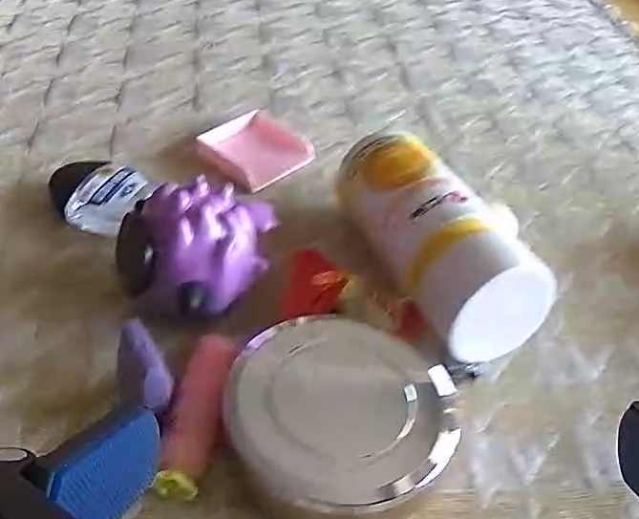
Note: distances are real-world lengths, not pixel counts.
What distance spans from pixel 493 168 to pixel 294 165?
0.357 ft

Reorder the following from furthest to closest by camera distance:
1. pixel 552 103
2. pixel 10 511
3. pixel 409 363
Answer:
pixel 552 103
pixel 409 363
pixel 10 511

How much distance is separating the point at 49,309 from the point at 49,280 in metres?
0.02

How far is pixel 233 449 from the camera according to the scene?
213 mm

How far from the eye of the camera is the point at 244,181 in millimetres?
335

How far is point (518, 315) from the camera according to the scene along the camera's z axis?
25.1cm

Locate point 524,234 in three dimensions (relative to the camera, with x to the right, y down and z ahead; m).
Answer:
(0.099, -0.012, 0.336)

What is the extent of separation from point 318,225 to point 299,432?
12.9 cm

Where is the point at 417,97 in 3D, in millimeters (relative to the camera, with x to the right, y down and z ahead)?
(59, -98, 424)

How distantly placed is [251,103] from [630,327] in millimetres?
234

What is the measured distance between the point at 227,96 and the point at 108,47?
0.10m

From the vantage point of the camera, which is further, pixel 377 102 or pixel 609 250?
pixel 377 102

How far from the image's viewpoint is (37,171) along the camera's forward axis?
332 mm

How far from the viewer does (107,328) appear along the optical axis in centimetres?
26.7

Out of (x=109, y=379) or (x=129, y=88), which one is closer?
(x=109, y=379)

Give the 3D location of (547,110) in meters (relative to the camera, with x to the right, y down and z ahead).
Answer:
(0.144, -0.095, 0.433)

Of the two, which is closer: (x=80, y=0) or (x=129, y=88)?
(x=129, y=88)

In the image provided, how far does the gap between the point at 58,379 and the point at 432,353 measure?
5.50 inches

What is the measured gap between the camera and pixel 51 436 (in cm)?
22.9

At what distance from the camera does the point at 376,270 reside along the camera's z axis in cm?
30.7

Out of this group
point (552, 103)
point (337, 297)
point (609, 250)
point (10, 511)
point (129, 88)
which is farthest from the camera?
point (552, 103)

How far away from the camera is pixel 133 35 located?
0.44 metres

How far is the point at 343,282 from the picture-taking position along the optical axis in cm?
26.8
